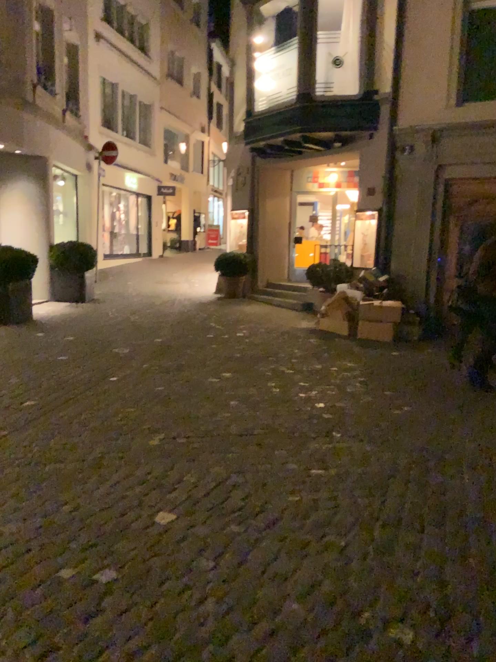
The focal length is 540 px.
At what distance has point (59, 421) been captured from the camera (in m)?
4.02

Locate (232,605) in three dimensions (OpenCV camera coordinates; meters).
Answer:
(-0.06, 1.07, 2.07)

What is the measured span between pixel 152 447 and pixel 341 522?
1417mm

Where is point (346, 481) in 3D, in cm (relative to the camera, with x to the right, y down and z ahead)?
(58, 92, 319)

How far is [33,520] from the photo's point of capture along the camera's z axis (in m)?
2.64

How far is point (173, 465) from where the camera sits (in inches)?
131

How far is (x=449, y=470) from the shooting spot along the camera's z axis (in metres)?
3.43

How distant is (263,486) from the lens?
3.08 metres

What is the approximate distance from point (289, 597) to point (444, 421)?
273 cm

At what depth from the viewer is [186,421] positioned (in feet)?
13.5

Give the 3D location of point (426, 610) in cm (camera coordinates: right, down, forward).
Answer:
(69, 110, 209)

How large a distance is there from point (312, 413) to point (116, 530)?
224cm

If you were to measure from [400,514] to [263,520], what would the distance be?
2.39ft

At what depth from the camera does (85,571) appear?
88.2 inches

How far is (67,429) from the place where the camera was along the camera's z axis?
387 cm

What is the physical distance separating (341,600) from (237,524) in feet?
2.20

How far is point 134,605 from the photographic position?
205 centimetres
